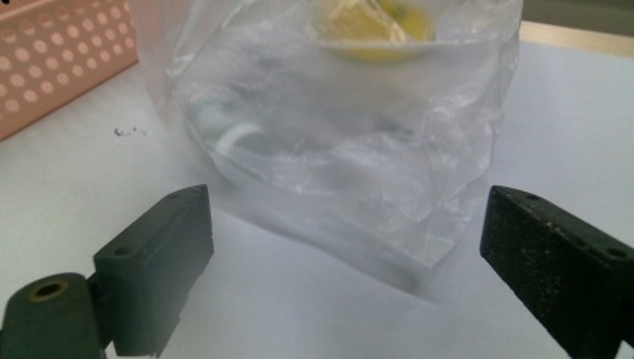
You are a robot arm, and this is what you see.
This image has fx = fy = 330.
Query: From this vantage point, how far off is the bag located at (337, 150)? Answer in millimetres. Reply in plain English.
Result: Roughly 238 millimeters from the viewpoint.
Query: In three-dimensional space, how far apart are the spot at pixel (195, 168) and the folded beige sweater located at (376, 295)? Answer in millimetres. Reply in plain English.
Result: No folded beige sweater in view, so I can't say.
